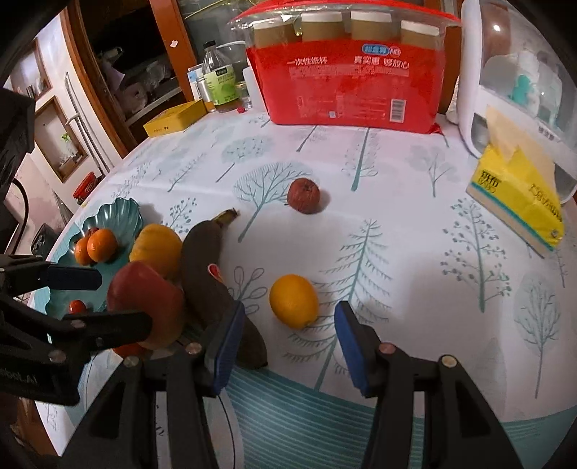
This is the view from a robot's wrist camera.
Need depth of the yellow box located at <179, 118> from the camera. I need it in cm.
Approximately 42.0 cm.

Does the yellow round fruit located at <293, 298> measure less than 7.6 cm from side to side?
yes

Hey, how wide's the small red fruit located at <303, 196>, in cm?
Something like 2.9 cm.

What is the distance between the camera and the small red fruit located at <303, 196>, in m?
It's 0.191 m away.

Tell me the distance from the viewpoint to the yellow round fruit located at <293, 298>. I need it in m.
Roughly 0.133 m.

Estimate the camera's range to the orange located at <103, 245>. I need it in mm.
About 197 mm.

